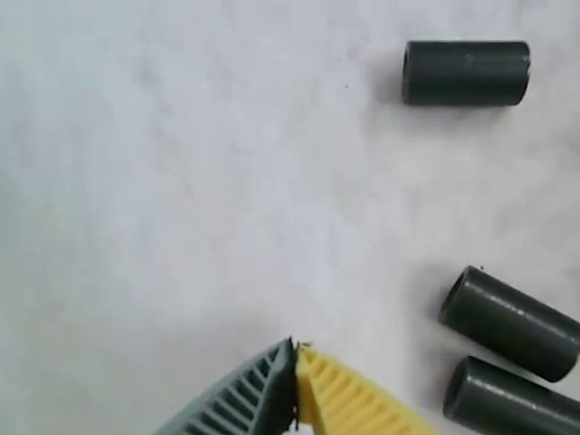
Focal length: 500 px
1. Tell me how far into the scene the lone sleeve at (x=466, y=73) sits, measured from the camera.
5.7 inches.
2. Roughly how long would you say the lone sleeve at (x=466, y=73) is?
1.4 inches.
